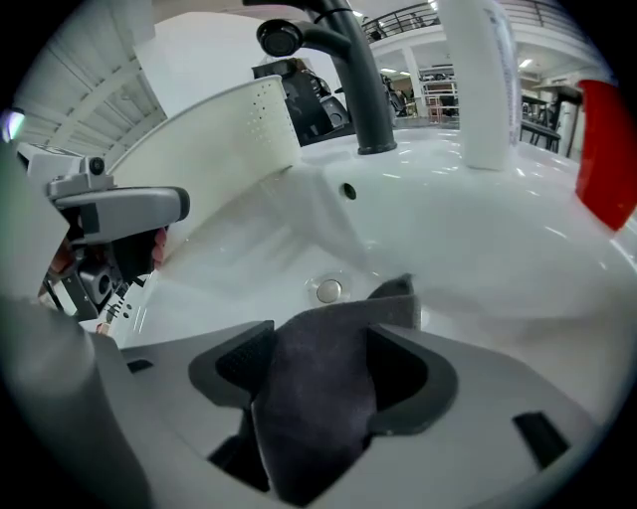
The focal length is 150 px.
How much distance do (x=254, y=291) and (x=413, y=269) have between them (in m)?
0.240

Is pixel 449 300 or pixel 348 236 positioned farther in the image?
pixel 348 236

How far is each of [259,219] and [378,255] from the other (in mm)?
254

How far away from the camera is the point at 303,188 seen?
0.209 m

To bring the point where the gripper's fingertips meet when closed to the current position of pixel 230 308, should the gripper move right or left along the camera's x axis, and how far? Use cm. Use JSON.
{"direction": "left", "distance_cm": 15.3}

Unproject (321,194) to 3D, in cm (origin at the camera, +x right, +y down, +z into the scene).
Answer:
(0.3, -7.4, 18.6)

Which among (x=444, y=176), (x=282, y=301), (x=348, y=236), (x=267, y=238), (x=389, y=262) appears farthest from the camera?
(x=267, y=238)

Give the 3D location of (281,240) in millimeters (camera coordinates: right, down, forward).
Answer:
(-79, -25, 300)

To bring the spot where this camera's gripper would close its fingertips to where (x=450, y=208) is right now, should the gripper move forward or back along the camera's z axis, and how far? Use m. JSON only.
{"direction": "back", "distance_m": 0.025}

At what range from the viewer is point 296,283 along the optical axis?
229 millimetres

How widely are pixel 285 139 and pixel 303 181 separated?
8.2 centimetres

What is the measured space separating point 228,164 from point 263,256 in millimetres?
176

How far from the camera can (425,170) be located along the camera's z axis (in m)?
0.089

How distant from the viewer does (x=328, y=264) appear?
228 millimetres

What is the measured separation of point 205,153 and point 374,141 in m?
0.205

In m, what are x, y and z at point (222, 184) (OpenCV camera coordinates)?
(-0.136, -0.095, 0.178)

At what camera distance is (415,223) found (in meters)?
0.111

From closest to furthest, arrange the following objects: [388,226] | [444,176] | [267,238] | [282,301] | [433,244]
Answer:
[444,176], [433,244], [388,226], [282,301], [267,238]

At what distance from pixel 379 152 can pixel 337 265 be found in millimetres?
157

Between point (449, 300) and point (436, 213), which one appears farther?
point (449, 300)

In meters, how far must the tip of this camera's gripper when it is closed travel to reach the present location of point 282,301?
0.123

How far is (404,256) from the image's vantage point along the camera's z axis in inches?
5.42

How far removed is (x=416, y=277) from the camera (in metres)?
0.137

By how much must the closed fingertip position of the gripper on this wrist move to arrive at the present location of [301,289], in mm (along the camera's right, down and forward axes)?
(-21, 3, 112)

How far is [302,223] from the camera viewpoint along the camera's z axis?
0.264 meters

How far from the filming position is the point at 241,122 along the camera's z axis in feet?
0.496

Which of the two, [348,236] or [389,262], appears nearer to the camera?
[389,262]
